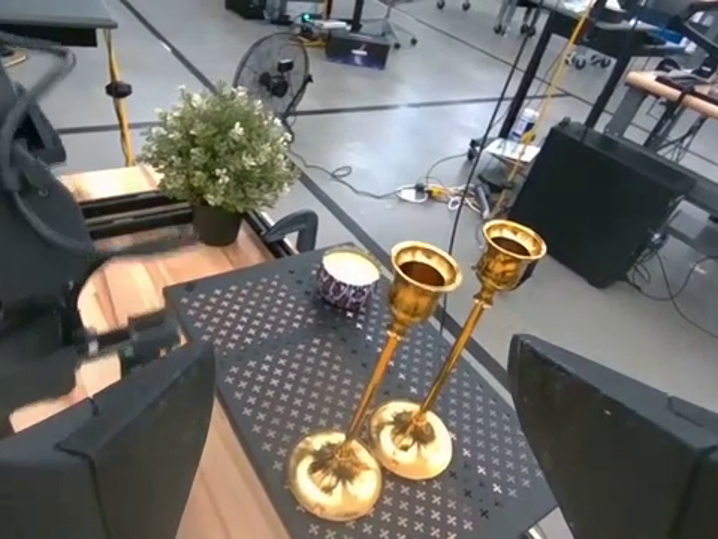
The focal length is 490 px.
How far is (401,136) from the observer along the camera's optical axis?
328.1 centimetres

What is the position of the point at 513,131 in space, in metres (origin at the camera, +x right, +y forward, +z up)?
(0.987, 3.199, 0.888)

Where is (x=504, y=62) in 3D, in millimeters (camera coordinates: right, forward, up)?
(1533, 5262, 2195)

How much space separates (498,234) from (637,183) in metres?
2.166

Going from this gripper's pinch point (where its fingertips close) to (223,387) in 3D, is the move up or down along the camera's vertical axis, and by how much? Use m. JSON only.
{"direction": "down", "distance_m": 0.072}

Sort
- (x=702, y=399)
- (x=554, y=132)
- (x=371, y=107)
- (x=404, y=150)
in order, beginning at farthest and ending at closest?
(x=371, y=107)
(x=404, y=150)
(x=554, y=132)
(x=702, y=399)

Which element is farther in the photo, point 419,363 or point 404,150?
point 404,150

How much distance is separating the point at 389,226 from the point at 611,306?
1.081 m

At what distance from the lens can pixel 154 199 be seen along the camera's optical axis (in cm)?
72.8

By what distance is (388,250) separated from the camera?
2.248 metres

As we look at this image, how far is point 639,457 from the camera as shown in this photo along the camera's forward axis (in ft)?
0.238

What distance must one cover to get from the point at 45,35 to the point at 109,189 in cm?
43.2

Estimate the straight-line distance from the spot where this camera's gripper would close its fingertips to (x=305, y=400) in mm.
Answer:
287

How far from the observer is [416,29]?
5.660 m

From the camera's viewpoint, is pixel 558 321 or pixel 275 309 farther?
pixel 558 321

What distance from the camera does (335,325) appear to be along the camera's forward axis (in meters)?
0.453

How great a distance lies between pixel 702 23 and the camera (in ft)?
8.355

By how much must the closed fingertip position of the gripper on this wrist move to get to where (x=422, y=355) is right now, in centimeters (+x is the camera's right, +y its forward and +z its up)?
(5.6, 34.0, -6.0)

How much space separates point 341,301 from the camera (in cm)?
46.1

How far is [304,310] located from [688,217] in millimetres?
2818

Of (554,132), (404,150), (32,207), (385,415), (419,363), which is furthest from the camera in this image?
(404,150)

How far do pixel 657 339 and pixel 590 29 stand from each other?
4.808ft

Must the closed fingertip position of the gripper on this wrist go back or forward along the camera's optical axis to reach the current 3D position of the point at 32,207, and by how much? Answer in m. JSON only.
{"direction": "forward", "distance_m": 0.126}

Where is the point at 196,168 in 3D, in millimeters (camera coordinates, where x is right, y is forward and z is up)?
(-203, 591, 126)

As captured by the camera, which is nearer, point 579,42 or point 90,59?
point 579,42

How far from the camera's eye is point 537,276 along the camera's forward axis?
7.776 ft

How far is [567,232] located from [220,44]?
3176mm
